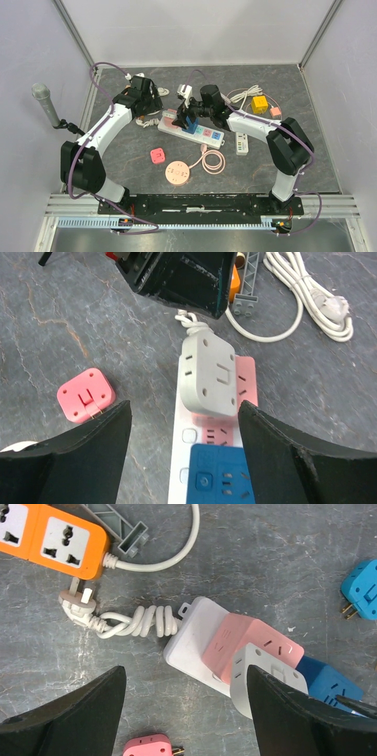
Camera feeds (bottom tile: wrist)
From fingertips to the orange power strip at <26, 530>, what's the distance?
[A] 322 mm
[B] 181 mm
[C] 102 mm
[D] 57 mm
B

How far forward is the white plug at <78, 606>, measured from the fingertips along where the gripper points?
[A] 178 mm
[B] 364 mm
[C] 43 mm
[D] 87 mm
D

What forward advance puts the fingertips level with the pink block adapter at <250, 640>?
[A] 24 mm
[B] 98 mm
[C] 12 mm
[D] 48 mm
D

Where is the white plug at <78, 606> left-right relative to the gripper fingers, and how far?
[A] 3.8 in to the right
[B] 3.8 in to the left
B

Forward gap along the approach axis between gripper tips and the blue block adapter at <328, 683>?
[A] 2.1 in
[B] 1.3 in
B

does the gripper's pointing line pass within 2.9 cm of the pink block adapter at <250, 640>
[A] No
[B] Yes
A

